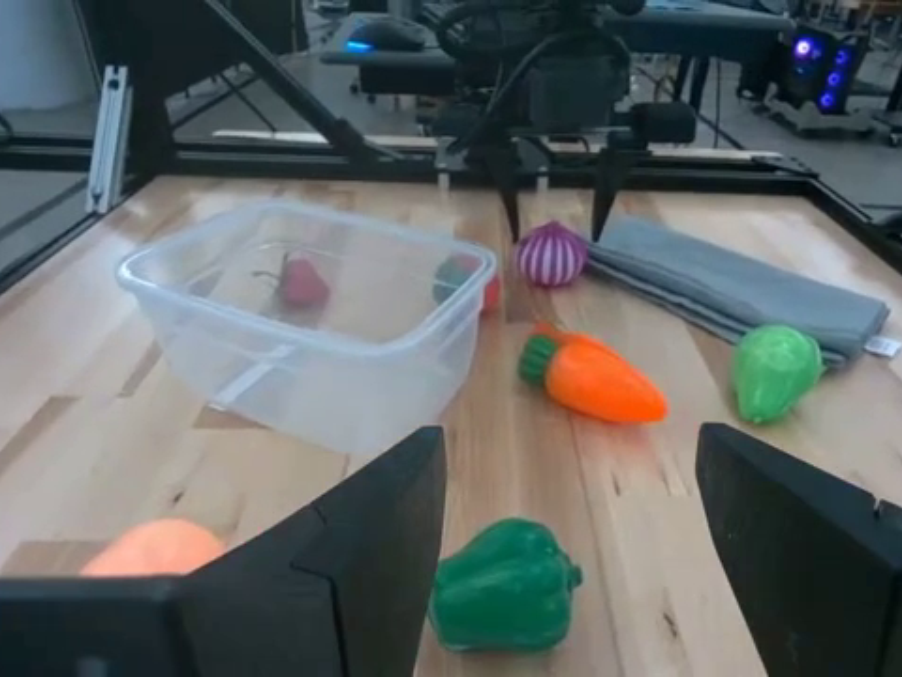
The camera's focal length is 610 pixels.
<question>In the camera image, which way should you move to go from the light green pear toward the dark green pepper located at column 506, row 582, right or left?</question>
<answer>Left</answer>
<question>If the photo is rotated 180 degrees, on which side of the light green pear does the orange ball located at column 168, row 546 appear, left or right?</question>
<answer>Right</answer>
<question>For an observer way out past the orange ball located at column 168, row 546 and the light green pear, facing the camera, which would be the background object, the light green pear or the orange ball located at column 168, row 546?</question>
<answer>The orange ball</answer>
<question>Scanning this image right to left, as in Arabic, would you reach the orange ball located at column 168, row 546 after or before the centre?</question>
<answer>After</answer>
